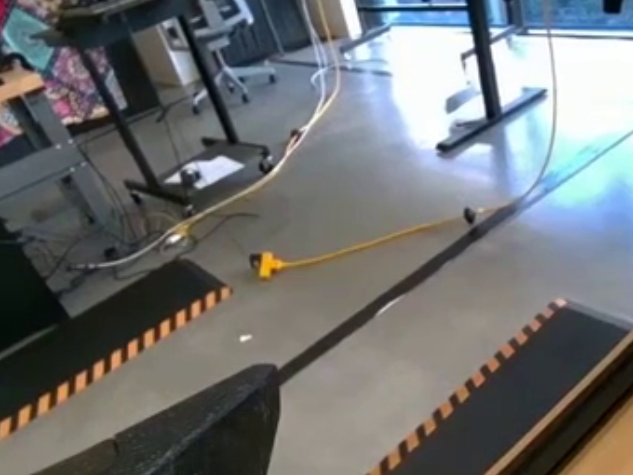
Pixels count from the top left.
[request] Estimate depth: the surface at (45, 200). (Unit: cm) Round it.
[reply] 322 cm.
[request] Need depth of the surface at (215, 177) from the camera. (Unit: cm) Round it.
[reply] 314 cm.
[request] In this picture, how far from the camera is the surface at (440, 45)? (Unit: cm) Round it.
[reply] 427 cm.
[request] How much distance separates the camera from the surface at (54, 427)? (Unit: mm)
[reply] 2039 mm.
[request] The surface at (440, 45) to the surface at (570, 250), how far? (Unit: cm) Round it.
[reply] 271 cm.
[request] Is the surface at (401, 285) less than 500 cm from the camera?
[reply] Yes.
